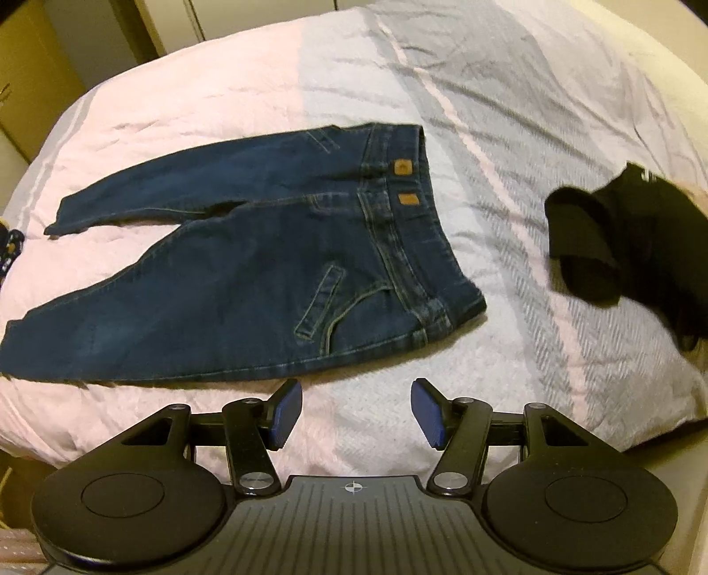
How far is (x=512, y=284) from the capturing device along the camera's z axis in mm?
351

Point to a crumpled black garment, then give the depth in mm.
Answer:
(620, 239), 283 mm

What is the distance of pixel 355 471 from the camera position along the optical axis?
288 millimetres

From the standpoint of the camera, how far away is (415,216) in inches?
15.64

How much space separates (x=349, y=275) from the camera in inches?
14.80

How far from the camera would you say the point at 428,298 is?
343mm

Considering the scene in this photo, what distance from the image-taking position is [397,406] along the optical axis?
30.8cm

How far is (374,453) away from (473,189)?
36.1 cm

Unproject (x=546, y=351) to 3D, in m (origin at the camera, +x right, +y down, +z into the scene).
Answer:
(0.216, 0.052, 0.307)

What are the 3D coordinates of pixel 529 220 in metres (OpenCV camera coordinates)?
(0.248, -0.113, 0.388)

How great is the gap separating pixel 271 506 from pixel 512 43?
0.828 meters

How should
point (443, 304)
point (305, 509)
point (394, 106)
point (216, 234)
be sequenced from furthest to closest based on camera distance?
point (394, 106) > point (216, 234) > point (443, 304) > point (305, 509)

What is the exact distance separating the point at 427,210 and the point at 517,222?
0.125m

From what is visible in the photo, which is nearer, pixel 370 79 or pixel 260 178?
pixel 260 178

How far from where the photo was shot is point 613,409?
272 mm

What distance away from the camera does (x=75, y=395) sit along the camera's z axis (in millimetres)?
344

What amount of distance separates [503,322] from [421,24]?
2.626 feet

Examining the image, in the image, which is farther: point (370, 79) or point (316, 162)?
point (370, 79)
